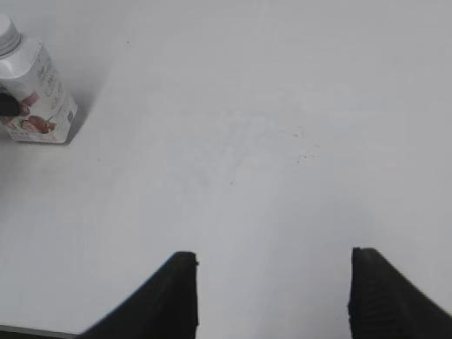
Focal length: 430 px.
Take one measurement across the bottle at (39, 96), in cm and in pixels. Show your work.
Physical span ≈ 10.4 cm
Edges: (39, 39), (39, 142)
Span in pixels = 142 - 39 = 103 px
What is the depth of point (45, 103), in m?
0.40
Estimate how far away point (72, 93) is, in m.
0.50
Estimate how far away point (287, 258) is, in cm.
37.9
